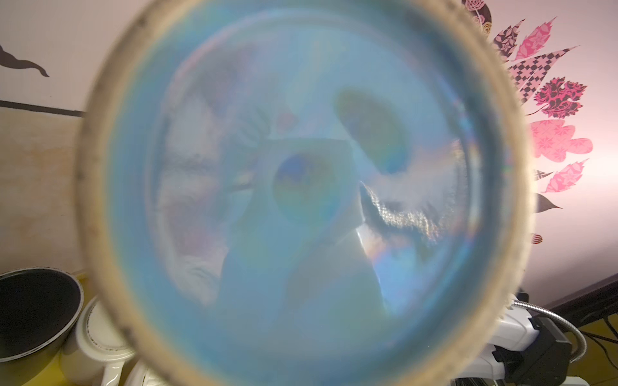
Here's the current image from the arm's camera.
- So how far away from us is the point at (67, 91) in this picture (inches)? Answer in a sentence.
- The point at (67, 91) is at a depth of 18.3 inches.
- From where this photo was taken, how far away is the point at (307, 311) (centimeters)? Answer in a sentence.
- From where the picture was taken, the point at (307, 311) is about 10.9 centimeters away.
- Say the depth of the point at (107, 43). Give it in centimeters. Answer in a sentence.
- The distance from the camera to the point at (107, 43) is 46.6 centimeters.
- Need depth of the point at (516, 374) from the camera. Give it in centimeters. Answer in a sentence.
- Relative to the camera, the point at (516, 374) sits at a depth of 29.7 centimeters.
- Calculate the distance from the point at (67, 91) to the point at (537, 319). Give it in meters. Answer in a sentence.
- The direct distance between the point at (67, 91) and the point at (537, 319) works out to 0.915 meters.
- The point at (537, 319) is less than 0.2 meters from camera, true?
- no
